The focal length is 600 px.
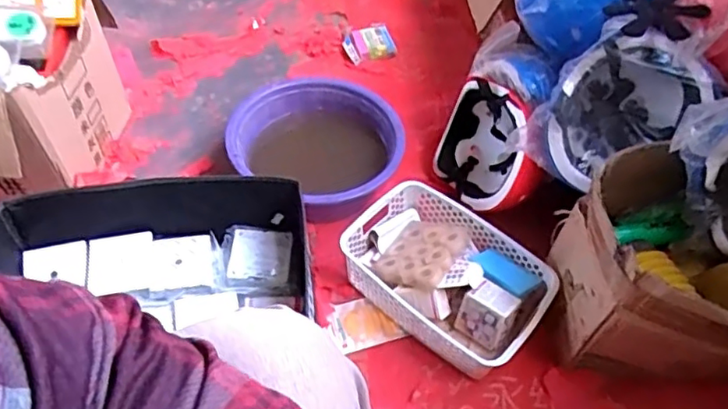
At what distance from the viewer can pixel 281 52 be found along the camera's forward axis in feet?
4.378

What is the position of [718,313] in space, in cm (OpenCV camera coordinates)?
(37.9, 11.7, 62.4)

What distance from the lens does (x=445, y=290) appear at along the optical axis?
847 mm

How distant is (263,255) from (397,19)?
0.791 metres

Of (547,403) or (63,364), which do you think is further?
(547,403)

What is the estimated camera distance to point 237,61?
1335 mm

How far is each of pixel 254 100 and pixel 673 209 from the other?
2.284 ft

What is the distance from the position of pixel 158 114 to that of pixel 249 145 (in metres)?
0.260

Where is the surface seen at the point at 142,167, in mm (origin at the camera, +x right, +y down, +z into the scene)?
(-414, -70, 1133)

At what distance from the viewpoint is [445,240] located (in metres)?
0.902

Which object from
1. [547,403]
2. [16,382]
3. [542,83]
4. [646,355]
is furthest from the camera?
[542,83]

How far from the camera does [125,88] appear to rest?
4.088 ft

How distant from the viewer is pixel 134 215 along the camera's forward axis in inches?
34.34

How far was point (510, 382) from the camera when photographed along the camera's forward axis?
0.846 m

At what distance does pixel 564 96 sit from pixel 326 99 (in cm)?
45.6

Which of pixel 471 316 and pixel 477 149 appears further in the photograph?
pixel 477 149

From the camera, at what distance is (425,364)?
0.866 meters

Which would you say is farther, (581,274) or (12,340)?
(581,274)

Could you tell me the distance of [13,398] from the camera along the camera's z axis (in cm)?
23.1

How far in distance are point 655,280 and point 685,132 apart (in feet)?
0.571

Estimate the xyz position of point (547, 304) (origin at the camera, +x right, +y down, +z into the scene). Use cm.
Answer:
(26.1, 14.2, 83.8)

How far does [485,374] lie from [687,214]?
34.8 centimetres

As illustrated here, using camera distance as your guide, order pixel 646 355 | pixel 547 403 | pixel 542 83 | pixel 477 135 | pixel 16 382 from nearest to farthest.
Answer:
1. pixel 16 382
2. pixel 646 355
3. pixel 547 403
4. pixel 542 83
5. pixel 477 135
